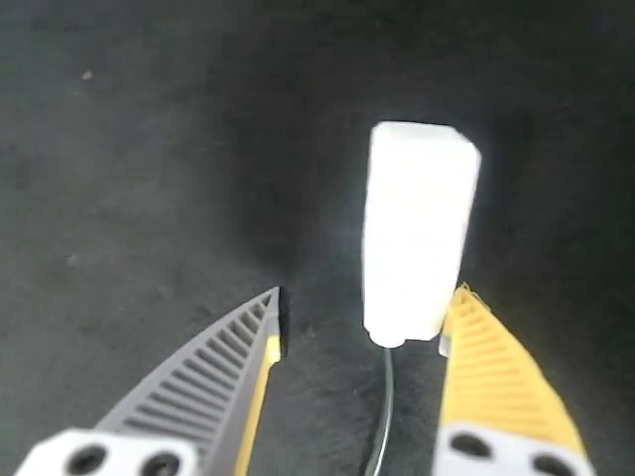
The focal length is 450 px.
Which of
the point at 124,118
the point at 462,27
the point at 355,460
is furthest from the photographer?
the point at 355,460

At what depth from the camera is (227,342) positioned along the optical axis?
10.7 centimetres

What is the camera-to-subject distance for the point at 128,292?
0.498ft

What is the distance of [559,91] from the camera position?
0.12 metres

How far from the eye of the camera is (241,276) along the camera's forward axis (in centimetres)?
14.4

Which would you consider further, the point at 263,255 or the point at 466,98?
the point at 263,255

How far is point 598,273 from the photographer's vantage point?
4.99 inches

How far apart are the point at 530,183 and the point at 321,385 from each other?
89 millimetres

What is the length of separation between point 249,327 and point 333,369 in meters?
0.05

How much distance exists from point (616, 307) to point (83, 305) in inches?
6.58

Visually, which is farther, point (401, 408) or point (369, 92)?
point (401, 408)

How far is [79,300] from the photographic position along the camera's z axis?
15.6 centimetres

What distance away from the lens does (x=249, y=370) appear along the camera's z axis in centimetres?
9.9

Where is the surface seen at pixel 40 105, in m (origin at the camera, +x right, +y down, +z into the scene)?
(-0.081, -0.039, 0.138)

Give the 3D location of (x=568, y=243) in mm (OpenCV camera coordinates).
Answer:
(72, 3, 126)

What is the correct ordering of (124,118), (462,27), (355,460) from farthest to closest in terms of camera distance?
(355,460) > (124,118) > (462,27)

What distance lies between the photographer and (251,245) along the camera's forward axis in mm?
140

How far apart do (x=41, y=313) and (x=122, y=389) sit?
0.04 metres

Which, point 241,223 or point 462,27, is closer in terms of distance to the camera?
point 462,27

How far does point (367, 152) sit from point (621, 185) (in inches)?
2.65

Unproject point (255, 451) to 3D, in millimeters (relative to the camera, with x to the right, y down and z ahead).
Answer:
(-18, 79, 163)

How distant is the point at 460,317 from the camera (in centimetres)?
11.2

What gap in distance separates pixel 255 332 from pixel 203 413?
0.03 m
